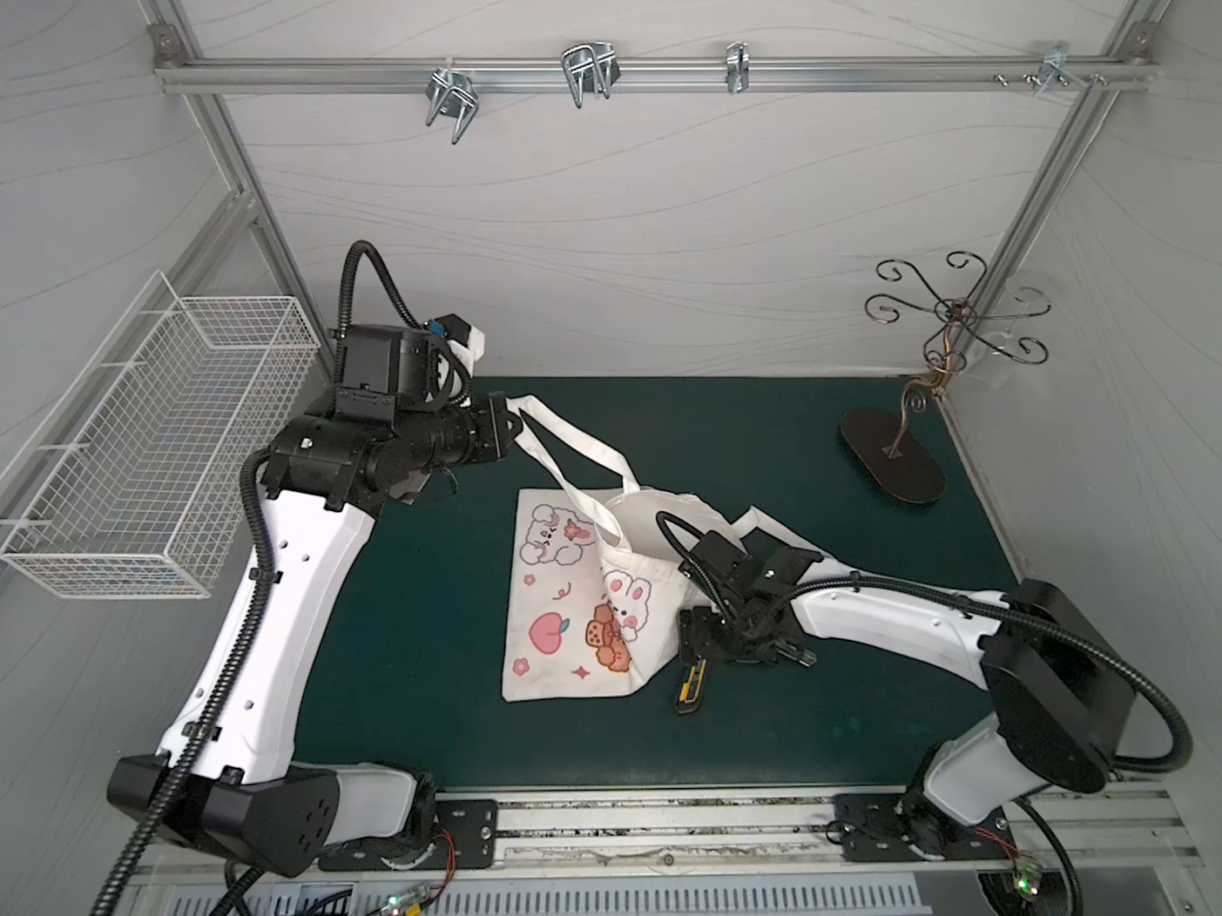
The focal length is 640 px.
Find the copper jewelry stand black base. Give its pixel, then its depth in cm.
(873, 439), 111.1 cm
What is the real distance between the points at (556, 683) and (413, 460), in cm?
47.6
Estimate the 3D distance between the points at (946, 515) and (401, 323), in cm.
90.9
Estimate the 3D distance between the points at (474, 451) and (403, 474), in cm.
11.3
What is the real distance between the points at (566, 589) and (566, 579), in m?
0.023
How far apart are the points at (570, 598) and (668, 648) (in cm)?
17.4
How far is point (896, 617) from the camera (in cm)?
53.7
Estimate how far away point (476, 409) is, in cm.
60.7
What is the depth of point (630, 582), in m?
0.809
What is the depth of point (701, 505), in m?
0.920
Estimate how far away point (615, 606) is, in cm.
81.8
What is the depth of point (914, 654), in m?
0.531
